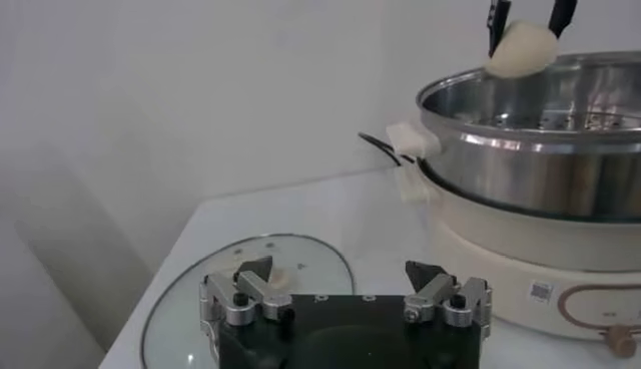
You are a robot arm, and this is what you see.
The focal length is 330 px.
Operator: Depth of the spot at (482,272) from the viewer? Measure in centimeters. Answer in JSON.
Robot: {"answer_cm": 34.8}
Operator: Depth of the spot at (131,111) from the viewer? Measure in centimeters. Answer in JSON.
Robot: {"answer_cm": 65.1}
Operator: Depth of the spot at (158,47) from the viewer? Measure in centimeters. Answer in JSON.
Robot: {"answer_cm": 60.4}
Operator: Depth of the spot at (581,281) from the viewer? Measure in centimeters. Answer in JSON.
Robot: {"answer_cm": 28.9}
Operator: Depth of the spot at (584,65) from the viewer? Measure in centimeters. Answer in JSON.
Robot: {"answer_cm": 42.2}
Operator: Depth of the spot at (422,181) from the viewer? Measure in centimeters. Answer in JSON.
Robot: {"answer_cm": 37.7}
